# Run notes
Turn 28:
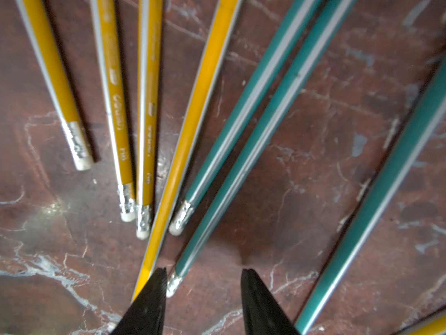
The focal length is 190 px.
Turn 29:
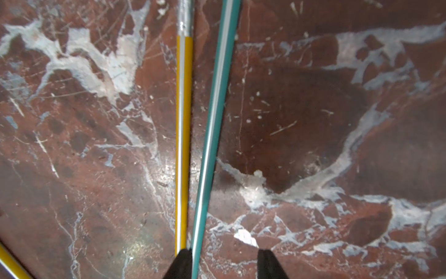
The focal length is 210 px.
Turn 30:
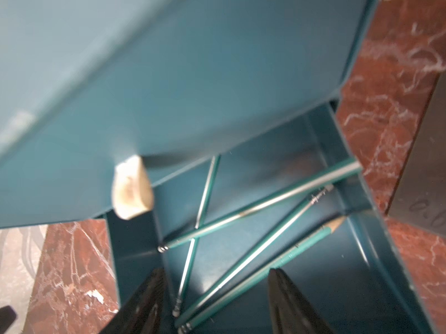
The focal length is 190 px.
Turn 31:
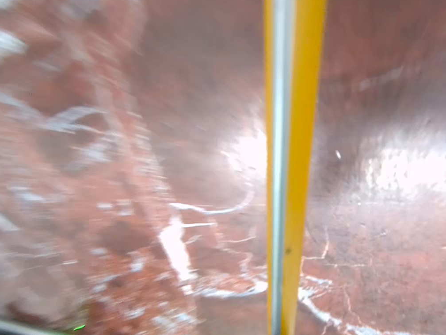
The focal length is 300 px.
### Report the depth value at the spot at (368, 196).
0.111 m

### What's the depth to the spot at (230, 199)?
0.138 m

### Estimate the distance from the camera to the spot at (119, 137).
0.145 m

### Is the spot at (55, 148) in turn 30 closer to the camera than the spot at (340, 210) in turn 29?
yes

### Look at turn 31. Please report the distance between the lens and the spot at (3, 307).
0.282 m

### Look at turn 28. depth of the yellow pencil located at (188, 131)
0.072 m

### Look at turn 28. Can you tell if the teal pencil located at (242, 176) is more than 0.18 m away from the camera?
no

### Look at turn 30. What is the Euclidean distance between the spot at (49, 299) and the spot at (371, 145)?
0.637 m

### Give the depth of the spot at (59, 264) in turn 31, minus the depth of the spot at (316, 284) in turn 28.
0.107 m

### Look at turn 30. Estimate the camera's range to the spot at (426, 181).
0.185 m

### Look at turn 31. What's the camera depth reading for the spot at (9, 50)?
0.145 m

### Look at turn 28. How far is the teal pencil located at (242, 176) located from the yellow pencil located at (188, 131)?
0.029 m

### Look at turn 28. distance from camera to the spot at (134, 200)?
0.085 m

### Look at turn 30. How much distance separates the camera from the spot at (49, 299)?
0.392 m

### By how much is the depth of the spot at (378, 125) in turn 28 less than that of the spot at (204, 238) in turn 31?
0.078 m

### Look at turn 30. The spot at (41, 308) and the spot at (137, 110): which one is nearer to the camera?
the spot at (137, 110)

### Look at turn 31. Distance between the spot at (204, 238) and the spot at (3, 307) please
0.227 m

